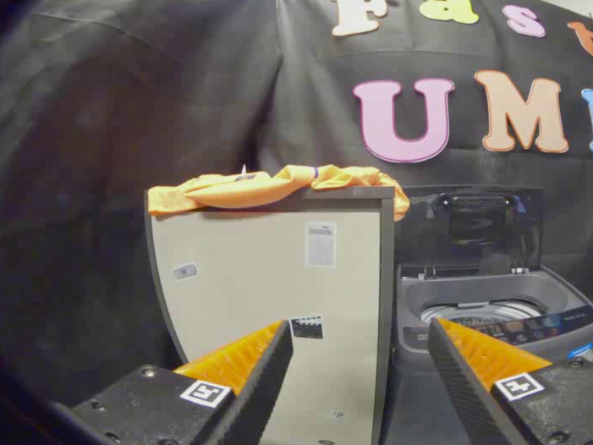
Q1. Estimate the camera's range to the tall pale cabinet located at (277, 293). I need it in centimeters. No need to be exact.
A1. 37 centimeters

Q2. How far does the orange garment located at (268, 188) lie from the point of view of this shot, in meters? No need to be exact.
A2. 0.31 meters

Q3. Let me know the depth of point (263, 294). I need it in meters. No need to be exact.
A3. 0.37 meters

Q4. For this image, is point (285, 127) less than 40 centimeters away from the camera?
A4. no

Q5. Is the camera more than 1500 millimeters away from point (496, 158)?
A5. no

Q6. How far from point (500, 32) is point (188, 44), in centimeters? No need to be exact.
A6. 104 centimeters

